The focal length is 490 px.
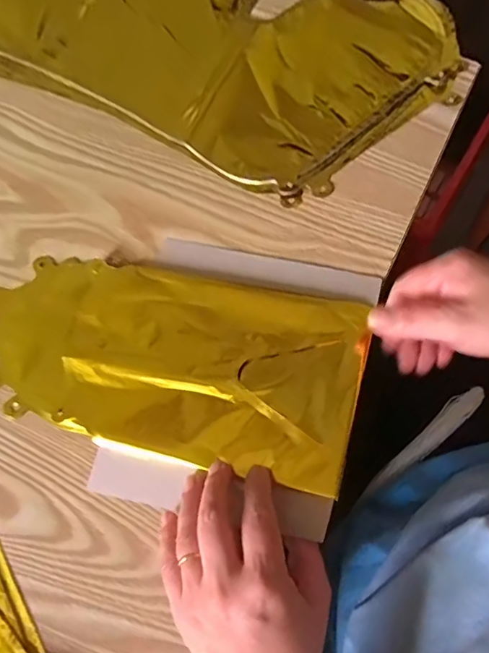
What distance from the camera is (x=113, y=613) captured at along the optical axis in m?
0.295

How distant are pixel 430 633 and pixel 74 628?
228 millimetres

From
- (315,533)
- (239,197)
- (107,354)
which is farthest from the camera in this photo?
(239,197)

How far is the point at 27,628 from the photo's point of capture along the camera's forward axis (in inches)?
11.71

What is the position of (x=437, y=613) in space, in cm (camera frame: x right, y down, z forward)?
(12.4, 18.4, 27.6)

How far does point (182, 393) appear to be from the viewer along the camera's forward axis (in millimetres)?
341

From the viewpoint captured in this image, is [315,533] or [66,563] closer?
[315,533]

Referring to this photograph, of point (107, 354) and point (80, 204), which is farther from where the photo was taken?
point (80, 204)

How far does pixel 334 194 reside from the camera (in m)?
0.401

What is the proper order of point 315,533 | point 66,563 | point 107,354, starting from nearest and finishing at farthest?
point 315,533
point 66,563
point 107,354

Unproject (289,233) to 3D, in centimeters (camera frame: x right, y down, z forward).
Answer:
(3.6, -6.4, 39.2)

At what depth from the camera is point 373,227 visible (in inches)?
15.15

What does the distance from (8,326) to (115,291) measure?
8.3 centimetres

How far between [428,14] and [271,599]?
46.7 centimetres

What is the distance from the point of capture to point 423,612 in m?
0.288

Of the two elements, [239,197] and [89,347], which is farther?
[239,197]

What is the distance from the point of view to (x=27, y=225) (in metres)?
0.424

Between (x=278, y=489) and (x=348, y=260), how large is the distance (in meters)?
0.176

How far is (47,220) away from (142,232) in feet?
0.243

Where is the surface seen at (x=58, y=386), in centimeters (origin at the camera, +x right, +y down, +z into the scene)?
(-12.6, 4.6, 36.1)

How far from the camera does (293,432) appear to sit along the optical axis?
31.2 centimetres

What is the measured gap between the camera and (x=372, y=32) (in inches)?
17.56

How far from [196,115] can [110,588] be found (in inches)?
14.01
